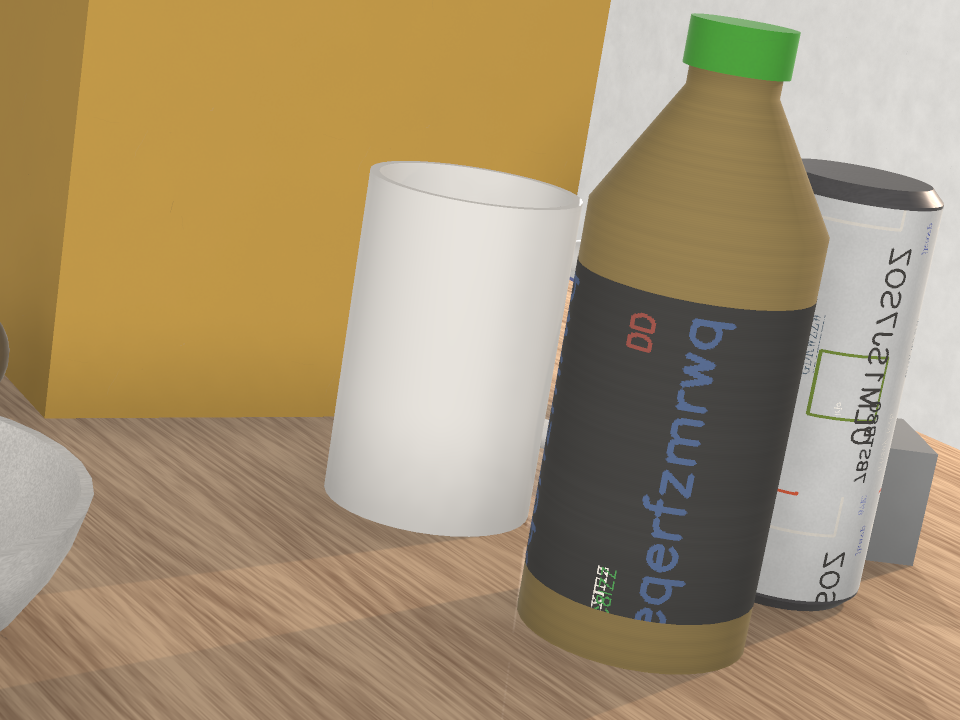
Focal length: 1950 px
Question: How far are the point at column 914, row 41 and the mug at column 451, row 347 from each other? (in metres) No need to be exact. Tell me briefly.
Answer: Close to 3.89 meters.

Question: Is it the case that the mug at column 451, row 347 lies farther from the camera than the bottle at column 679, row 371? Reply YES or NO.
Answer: YES

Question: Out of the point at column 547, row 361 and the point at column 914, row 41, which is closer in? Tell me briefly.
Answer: The point at column 547, row 361 is nearer.

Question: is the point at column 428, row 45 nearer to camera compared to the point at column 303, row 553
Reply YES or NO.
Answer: NO

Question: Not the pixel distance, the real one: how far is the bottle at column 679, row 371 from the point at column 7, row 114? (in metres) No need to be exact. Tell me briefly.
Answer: Roughly 0.31 meters in a straight line.

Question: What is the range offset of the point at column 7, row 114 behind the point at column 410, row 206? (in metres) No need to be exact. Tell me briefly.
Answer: The gap is 0.11 meters.

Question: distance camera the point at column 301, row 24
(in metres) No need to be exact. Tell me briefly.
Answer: It's 0.67 meters away.

